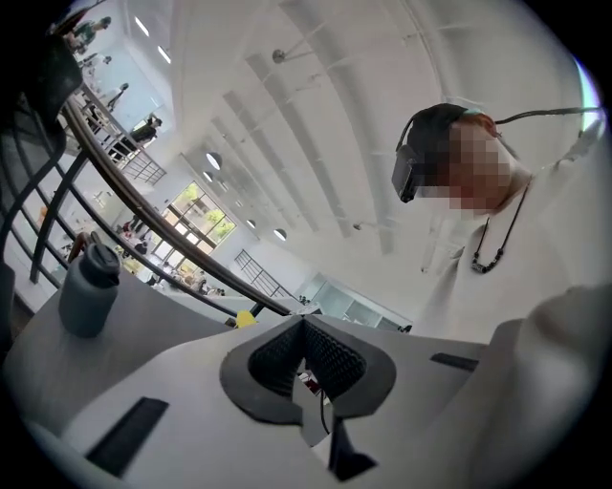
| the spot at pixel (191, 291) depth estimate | 71.3cm. |
